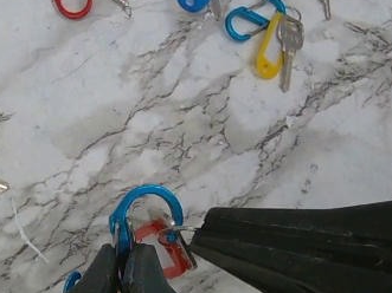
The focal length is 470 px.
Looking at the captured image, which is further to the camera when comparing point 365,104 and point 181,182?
point 365,104

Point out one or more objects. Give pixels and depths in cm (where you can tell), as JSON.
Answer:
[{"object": "thin wire ring", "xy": [171, 224]}, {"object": "blue carabiner", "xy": [145, 190]}, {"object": "yellow tag", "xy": [269, 48], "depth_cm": 33.7}]

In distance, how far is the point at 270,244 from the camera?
12.8cm

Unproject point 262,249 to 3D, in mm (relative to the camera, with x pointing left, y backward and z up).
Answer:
(-18, -128, -29)

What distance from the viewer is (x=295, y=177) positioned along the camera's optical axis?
0.329 meters

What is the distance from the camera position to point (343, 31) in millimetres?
371

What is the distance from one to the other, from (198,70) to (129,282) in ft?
0.754

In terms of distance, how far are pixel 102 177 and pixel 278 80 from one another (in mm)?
145

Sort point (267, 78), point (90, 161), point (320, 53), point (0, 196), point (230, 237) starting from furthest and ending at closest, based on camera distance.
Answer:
point (320, 53), point (267, 78), point (90, 161), point (0, 196), point (230, 237)

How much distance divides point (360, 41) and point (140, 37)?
6.86 inches

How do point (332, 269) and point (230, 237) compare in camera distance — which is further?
point (230, 237)

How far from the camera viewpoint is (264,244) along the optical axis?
128 mm

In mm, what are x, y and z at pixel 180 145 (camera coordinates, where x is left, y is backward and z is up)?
(10, -301, 0)

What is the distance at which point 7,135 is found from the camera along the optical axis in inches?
10.31

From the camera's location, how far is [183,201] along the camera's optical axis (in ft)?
0.967

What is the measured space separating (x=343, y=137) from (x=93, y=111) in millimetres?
183

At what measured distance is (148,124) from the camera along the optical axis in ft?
0.972

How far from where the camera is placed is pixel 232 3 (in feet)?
1.108
